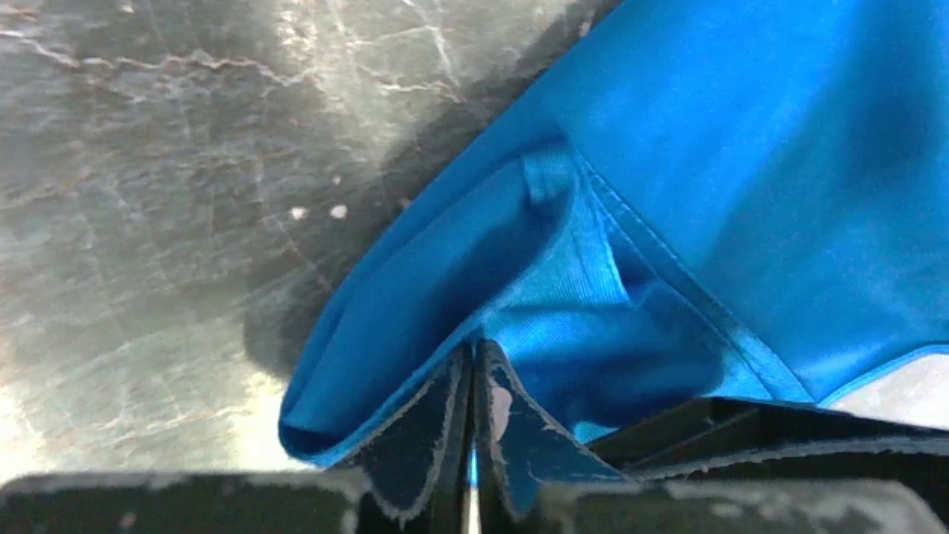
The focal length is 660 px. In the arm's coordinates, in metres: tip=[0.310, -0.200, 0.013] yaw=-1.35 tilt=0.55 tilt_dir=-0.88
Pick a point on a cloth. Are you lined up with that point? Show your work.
Cloth: pixel (687, 230)
Going straight down, the gripper lands at: (463, 343)
Gap right in the picture ≈ 0.064 m
Gap up in the picture ≈ 0.011 m
Picture right, in the arm's axes = (cos(yaw), sin(yaw)) = (cos(-1.35), sin(-1.35)) = (0.219, -0.976)
Picture up, in the arm's axes = (-sin(yaw), cos(yaw)) = (0.976, 0.219)
Move = gap right × picture right + gap up × picture up = 0.064 × (0.219, -0.976) + 0.011 × (0.976, 0.219) = (0.025, -0.060) m
New position = tip + move = (0.310, -0.200) + (0.025, -0.060) = (0.335, -0.260) m
Length of the move = √(0.025² + (-0.060)²) = 0.065 m
Lined up (within 0.02 m)? 0.065 ≥ 0.02, so no
